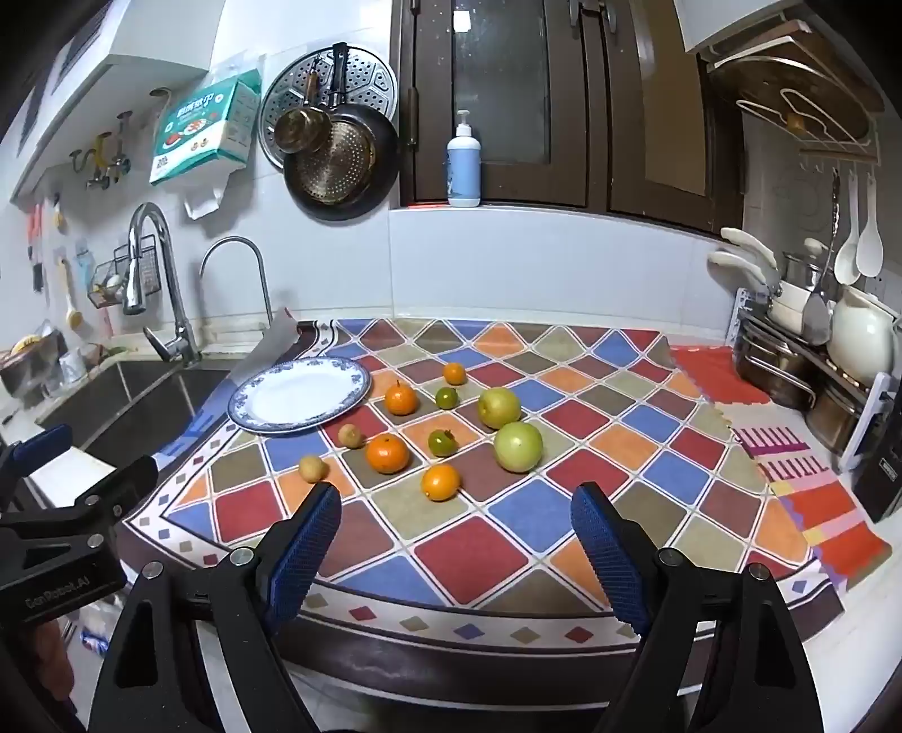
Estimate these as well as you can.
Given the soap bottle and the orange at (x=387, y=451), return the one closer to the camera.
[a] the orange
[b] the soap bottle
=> a
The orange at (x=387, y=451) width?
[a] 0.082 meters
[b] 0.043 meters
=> b
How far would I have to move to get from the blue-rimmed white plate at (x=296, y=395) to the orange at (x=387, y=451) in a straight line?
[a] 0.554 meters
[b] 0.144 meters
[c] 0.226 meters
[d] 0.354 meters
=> c
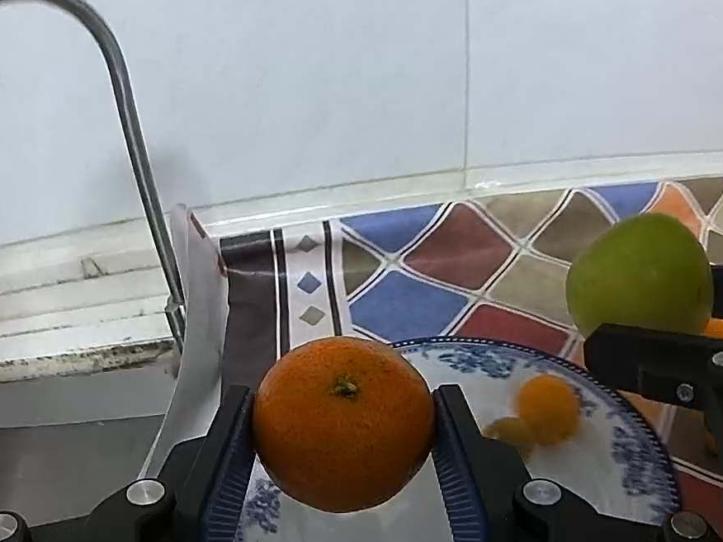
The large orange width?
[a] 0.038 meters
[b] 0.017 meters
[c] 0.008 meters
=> a
